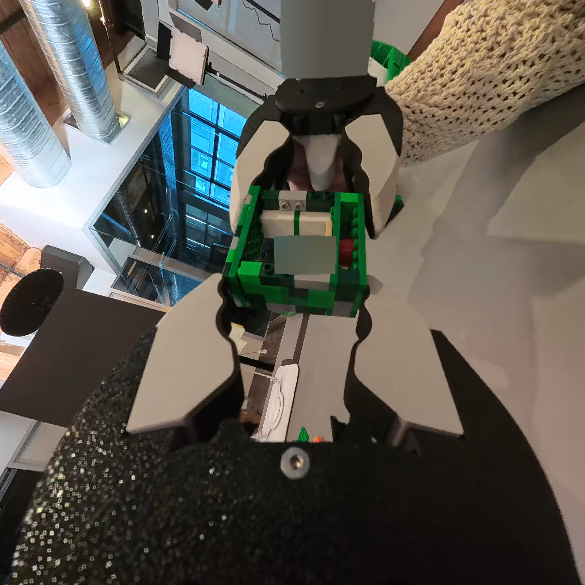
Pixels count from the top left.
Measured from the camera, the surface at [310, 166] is 20.6 centimetres away.
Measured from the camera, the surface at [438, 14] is 51.0 centimetres away.
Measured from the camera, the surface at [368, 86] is 17.3 centimetres away.
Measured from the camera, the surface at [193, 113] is 423.1 centimetres away.
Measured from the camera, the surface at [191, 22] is 328.6 centimetres away.
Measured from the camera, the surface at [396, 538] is 4.0 centimetres away.
